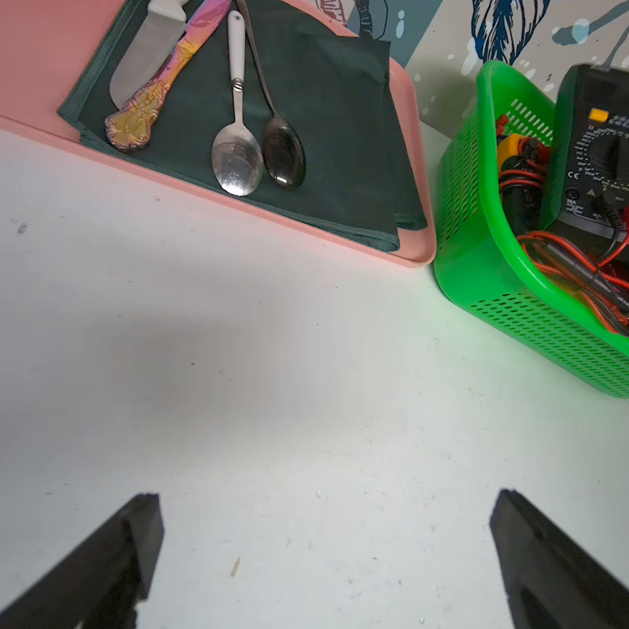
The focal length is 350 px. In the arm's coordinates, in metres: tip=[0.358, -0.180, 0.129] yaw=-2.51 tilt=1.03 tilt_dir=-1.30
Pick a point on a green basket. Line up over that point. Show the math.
Green basket: pixel (489, 280)
Spot straight below the gripper: (219, 501)
Gap right in the picture ≈ 0.186 m
Gap up in the picture ≈ 0.149 m
Picture right, in the arm's axes = (cos(yaw), sin(yaw)) = (cos(-2.51), sin(-2.51)) = (-0.807, -0.590)
Picture up, in the arm's axes = (-sin(yaw), cos(yaw)) = (0.590, -0.807)
Move = gap right × picture right + gap up × picture up = 0.186 × (-0.807, -0.590) + 0.149 × (0.590, -0.807) = (-0.062, -0.230) m
Goal = tip + move = (0.358, -0.180) + (-0.062, -0.230) = (0.296, -0.410) m
Distance to move = √((-0.062)² + (-0.230)²) = 0.238 m
Already lined up (within 0.02 m)? 0.238 ≥ 0.02, so no
